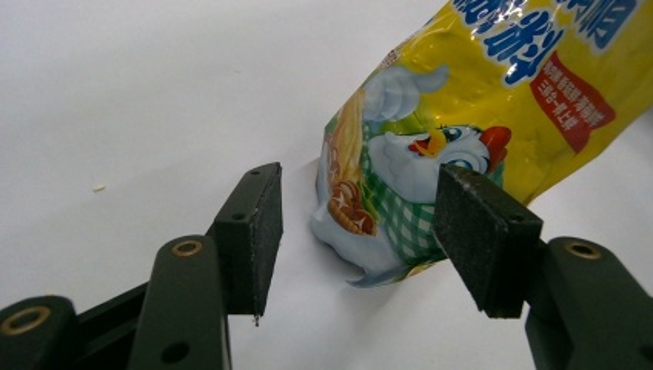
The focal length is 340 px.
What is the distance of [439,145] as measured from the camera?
11.9 cm

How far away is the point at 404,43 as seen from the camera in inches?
5.44

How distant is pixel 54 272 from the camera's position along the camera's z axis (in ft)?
0.45

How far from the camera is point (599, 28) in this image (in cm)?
8.3

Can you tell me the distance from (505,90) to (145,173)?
0.16m

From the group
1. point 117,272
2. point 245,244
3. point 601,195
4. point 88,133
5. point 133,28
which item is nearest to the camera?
point 245,244

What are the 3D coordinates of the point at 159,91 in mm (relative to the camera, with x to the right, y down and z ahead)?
(-95, -53, 188)

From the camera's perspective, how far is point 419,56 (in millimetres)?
128

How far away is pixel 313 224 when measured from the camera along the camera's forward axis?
0.17 m

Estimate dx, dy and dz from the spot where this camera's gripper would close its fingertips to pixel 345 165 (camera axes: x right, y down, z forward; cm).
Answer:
(-0.1, -1.1, 3.7)

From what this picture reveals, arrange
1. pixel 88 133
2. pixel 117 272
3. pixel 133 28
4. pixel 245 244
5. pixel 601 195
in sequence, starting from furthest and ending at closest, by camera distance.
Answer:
1. pixel 601 195
2. pixel 133 28
3. pixel 88 133
4. pixel 117 272
5. pixel 245 244

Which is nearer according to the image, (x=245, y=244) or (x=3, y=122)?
(x=245, y=244)

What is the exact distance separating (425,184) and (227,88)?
14.2 cm

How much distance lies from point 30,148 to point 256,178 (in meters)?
0.13

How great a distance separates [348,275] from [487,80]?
0.12m

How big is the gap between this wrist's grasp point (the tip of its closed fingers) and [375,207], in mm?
29

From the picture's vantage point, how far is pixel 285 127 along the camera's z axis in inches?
8.17

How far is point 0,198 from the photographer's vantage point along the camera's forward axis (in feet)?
0.47

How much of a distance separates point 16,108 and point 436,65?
0.19 m

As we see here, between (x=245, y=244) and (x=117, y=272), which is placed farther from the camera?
(x=117, y=272)

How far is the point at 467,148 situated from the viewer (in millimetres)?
112

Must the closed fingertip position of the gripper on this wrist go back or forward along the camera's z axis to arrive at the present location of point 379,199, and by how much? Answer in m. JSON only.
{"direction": "forward", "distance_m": 0.024}

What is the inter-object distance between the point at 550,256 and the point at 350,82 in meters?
0.20

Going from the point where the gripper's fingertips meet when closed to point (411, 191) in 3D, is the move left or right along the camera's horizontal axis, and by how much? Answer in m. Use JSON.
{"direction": "right", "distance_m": 0.022}

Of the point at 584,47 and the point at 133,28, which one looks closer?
the point at 584,47

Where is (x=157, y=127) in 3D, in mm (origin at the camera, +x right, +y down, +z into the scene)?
(-91, -31, 179)

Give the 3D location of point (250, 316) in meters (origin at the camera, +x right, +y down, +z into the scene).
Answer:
(-0.035, 0.061, 0.155)
